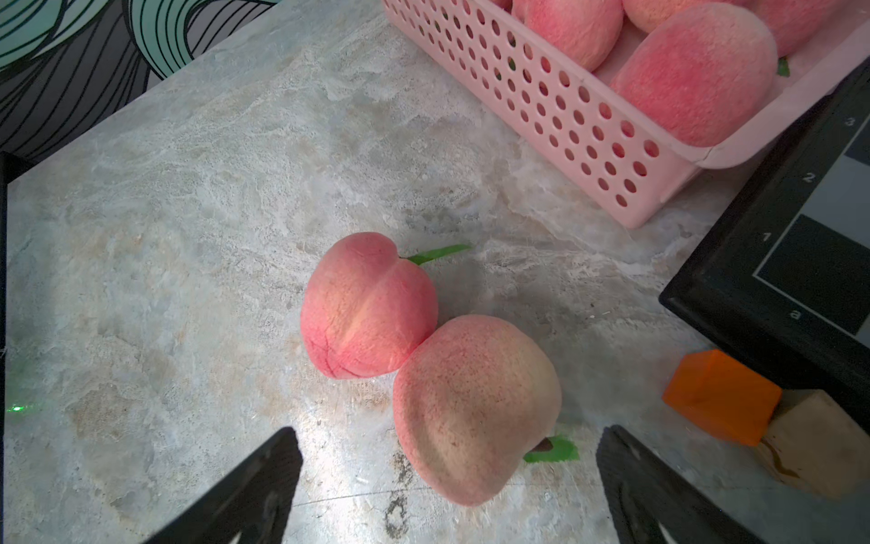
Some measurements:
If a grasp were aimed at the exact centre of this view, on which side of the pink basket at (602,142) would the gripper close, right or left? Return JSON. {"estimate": "left"}
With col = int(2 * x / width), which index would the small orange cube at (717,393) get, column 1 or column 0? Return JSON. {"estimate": "column 1"}
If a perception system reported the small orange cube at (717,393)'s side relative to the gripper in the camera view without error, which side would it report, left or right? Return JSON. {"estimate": "right"}
